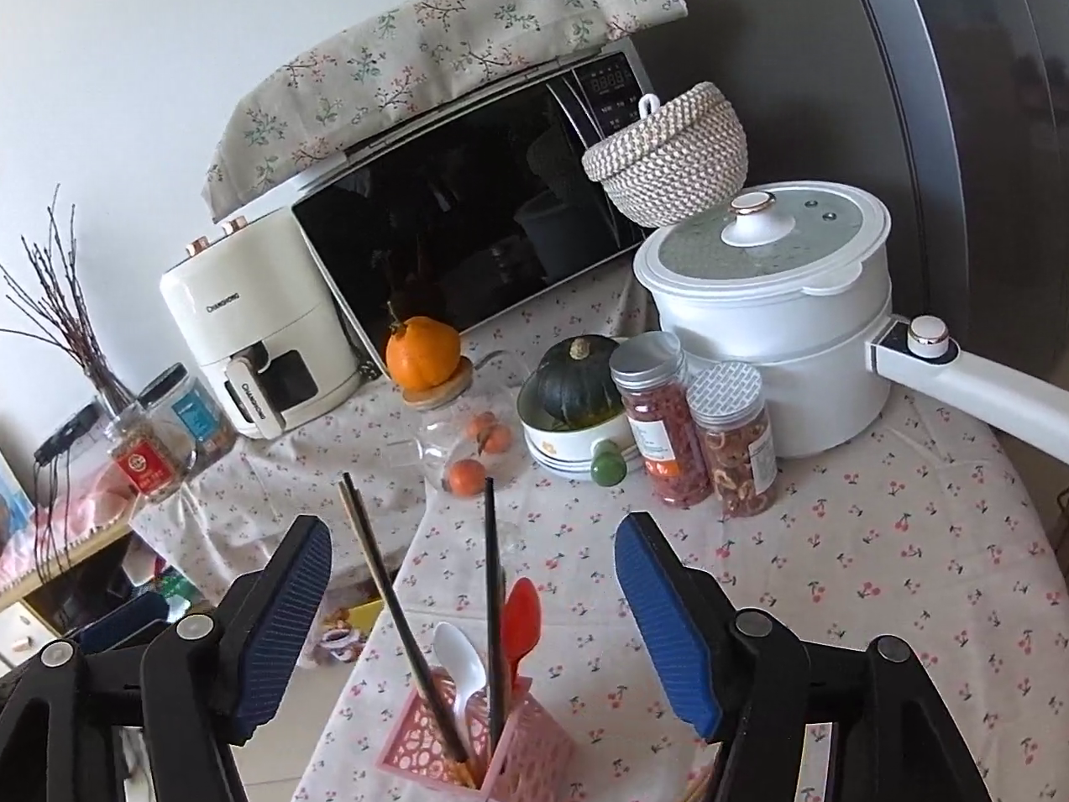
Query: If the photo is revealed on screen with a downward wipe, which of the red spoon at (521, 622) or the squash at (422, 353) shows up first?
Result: the squash
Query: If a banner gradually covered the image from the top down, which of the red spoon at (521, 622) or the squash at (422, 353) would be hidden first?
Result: the squash
